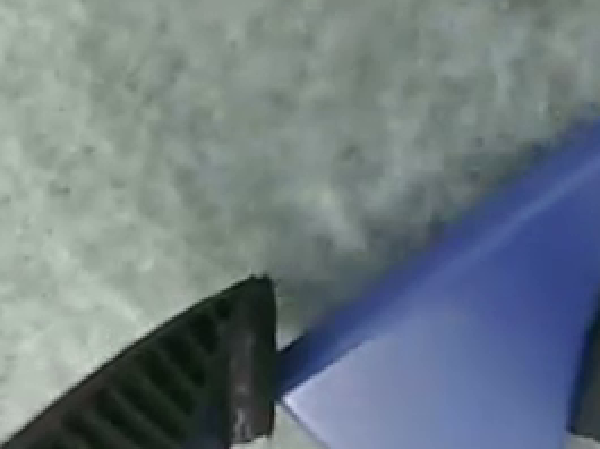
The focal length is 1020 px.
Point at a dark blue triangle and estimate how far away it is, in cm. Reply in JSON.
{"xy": [483, 343], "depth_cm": 13.2}
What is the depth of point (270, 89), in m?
0.132
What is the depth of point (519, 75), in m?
0.128
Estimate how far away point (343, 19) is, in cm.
12.8
